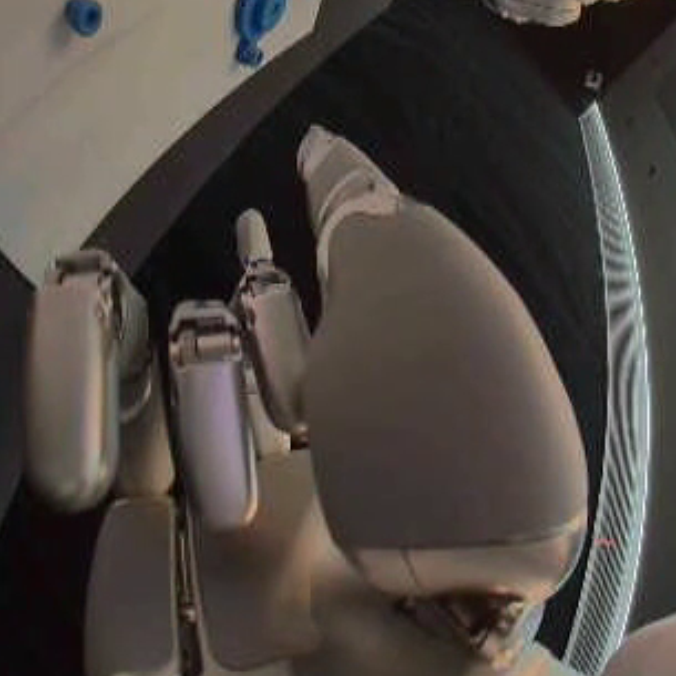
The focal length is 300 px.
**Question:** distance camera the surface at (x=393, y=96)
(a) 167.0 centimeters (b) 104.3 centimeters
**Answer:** (b) 104.3 centimeters

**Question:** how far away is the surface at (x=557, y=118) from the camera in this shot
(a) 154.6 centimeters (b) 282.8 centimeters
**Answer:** (a) 154.6 centimeters

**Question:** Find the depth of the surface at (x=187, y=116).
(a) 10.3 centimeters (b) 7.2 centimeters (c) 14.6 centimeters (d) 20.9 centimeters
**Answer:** (d) 20.9 centimeters

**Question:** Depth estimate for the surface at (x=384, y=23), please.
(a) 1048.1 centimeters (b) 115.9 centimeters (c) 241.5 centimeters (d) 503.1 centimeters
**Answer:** (b) 115.9 centimeters

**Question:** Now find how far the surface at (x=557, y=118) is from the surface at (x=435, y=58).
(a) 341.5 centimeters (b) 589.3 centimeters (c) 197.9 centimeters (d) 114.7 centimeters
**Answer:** (d) 114.7 centimeters

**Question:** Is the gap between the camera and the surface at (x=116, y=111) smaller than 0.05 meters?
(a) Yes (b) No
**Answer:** (b) No

